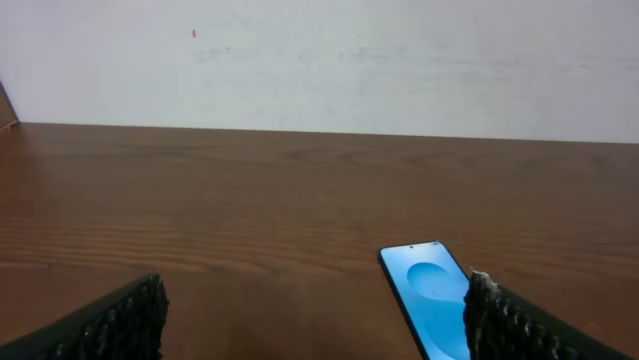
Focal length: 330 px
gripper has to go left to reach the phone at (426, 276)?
no
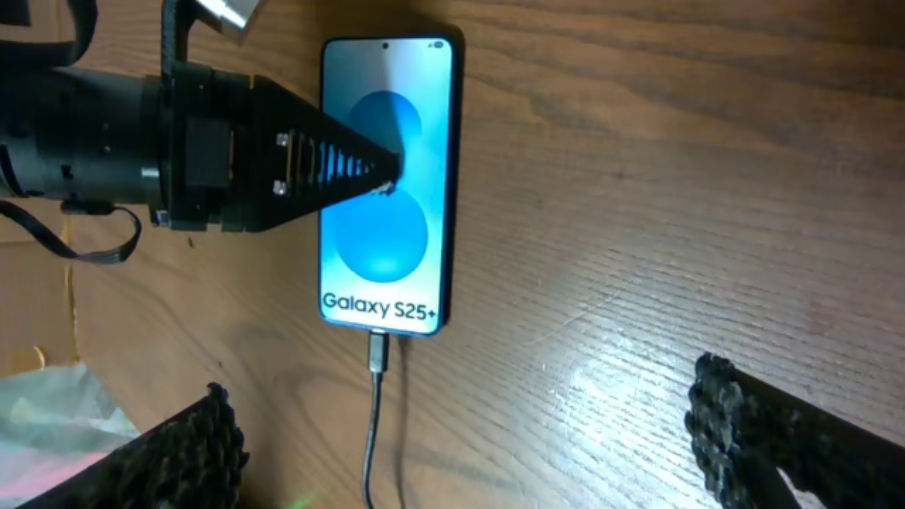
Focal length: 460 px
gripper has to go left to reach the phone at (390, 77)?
yes
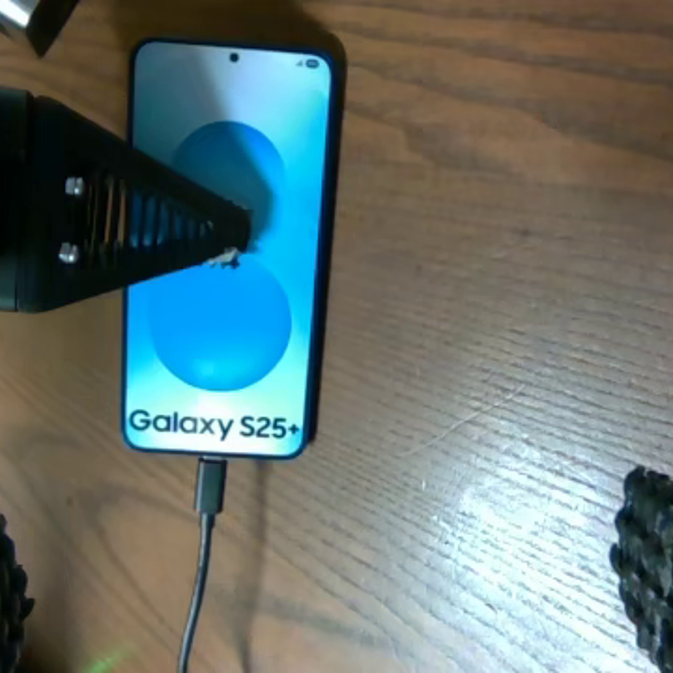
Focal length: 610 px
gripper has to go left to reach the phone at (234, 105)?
yes
